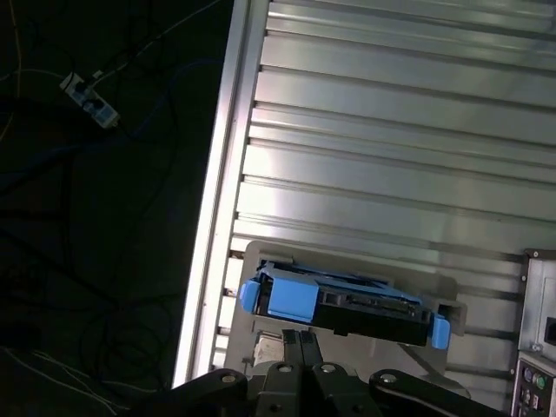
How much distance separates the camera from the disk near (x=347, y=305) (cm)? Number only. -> 19.9
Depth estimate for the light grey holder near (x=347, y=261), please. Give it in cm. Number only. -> 35.1
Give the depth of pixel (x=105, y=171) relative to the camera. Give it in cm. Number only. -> 119.9
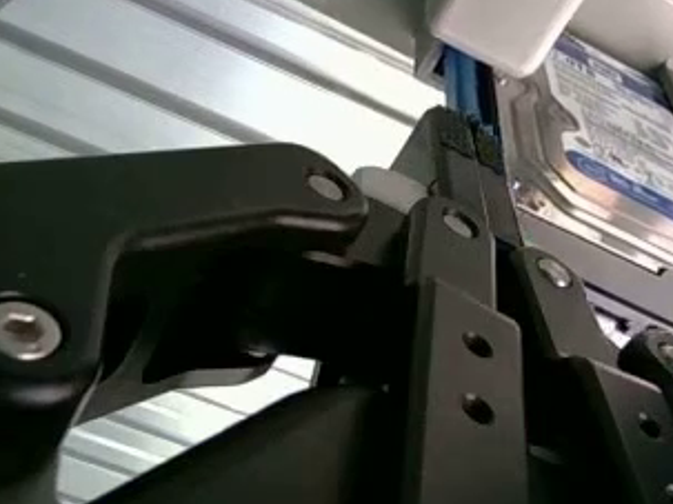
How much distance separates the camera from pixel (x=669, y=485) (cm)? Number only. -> 8.5
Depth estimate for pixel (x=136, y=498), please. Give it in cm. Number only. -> 7.0
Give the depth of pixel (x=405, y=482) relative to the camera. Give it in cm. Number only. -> 7.3
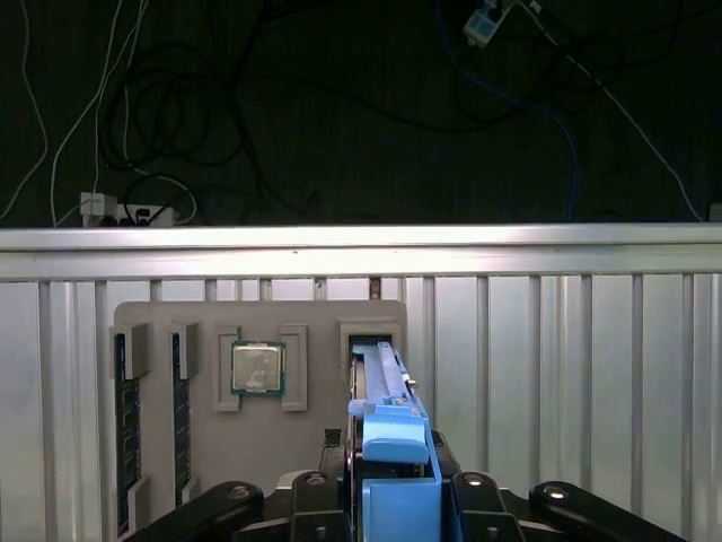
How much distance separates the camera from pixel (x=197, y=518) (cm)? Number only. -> 9.4
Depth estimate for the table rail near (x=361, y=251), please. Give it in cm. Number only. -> 33.0
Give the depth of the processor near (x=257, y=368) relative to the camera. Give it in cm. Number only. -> 30.7
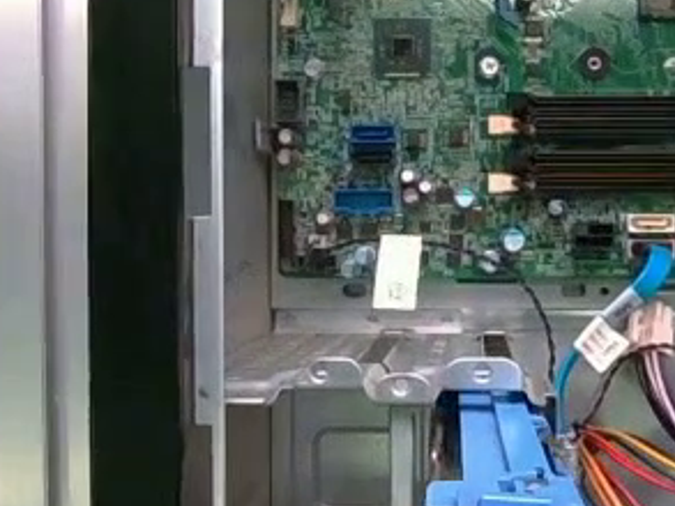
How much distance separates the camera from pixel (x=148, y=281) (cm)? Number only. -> 19.6
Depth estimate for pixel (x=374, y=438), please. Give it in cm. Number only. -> 36.2
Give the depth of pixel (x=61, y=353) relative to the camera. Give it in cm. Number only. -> 38.6
